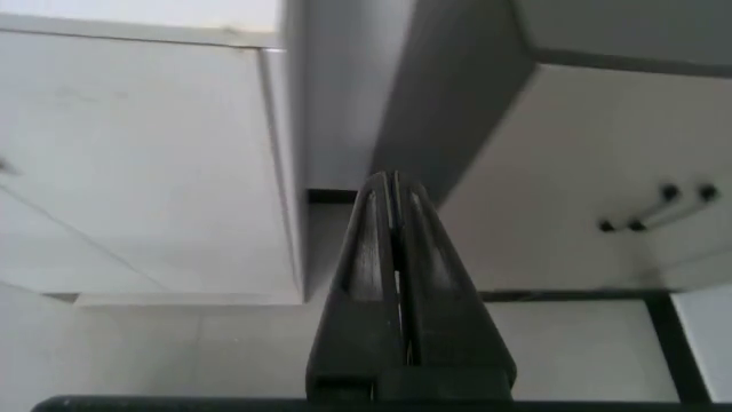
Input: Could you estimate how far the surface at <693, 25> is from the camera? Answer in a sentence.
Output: It's roughly 337 millimeters from the lens.
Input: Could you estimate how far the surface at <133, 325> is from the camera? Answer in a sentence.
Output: It's roughly 964 millimeters from the lens.
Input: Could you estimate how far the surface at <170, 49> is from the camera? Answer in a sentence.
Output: It's roughly 248 millimeters from the lens.
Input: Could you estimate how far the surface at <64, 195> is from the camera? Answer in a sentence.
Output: It's roughly 412 millimeters from the lens.
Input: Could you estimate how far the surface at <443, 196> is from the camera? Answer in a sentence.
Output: It's roughly 474 millimeters from the lens.
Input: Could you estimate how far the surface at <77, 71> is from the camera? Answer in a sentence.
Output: It's roughly 260 millimeters from the lens.
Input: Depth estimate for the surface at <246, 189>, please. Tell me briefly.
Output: Approximately 421 millimeters.
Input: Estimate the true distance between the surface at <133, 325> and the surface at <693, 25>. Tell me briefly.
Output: ~1191 millimeters
